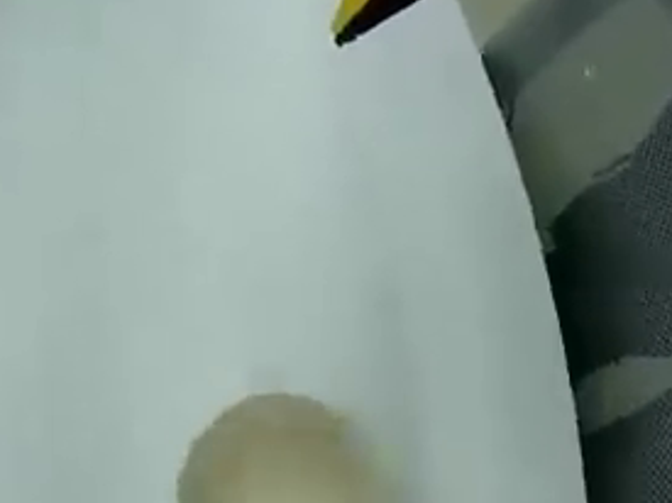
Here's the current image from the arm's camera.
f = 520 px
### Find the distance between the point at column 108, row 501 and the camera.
It's 24.6 centimeters away.

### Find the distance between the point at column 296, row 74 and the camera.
It's 37.0 centimeters away.

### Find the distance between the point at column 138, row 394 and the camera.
It's 27.3 centimeters away.

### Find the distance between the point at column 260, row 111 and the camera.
It's 35.4 centimeters away.

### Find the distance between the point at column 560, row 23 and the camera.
It's 33.7 centimeters away.

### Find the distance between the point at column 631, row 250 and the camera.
It's 28.7 centimeters away.

